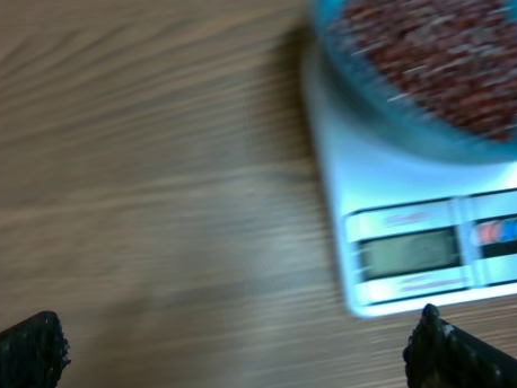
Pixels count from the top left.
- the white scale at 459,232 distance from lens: 22.1 cm.
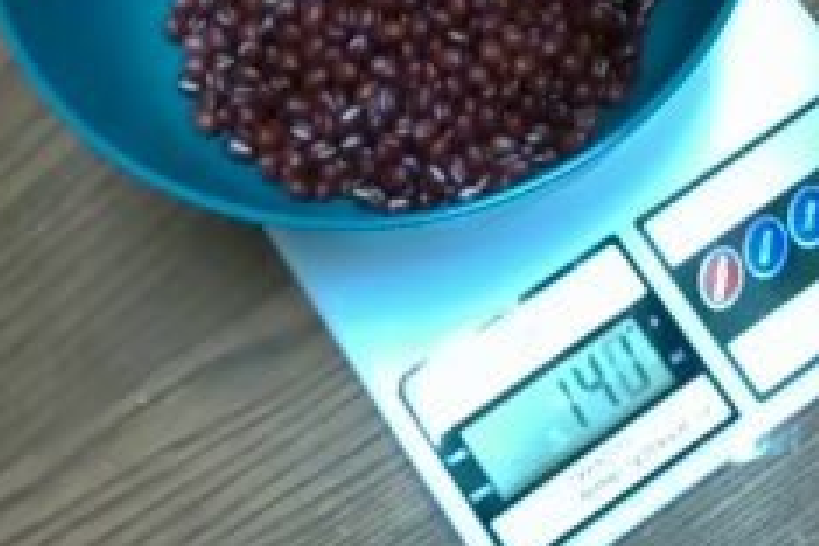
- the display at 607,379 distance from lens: 28.9 cm.
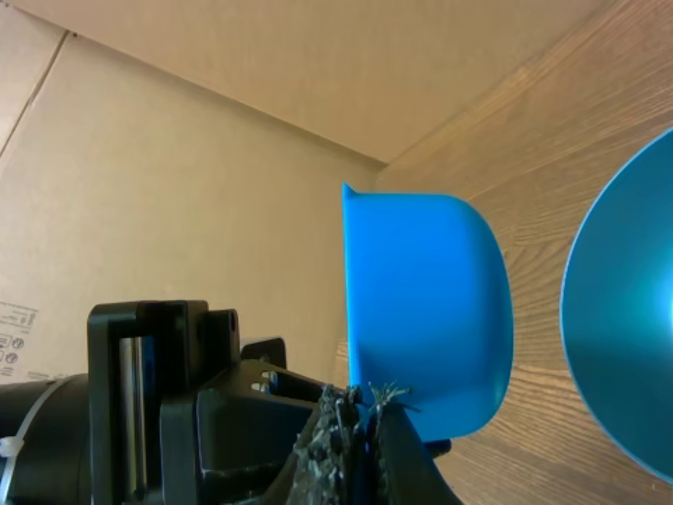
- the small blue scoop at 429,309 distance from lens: 12.5 cm.
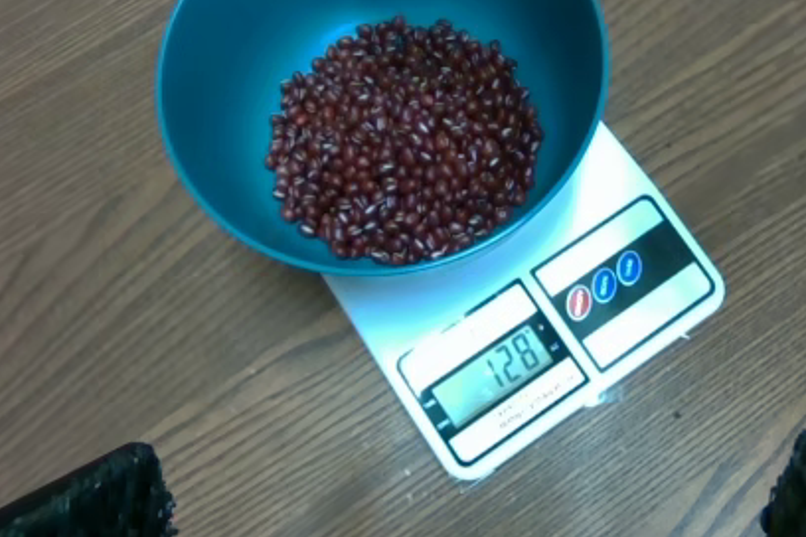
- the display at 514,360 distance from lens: 28.9 cm.
